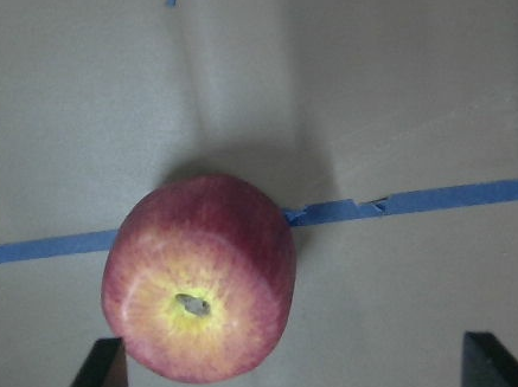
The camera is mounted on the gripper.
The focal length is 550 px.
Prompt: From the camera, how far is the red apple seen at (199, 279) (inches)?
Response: Depth: 7.4 in.

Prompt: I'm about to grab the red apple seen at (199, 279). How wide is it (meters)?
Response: roughly 0.068 m

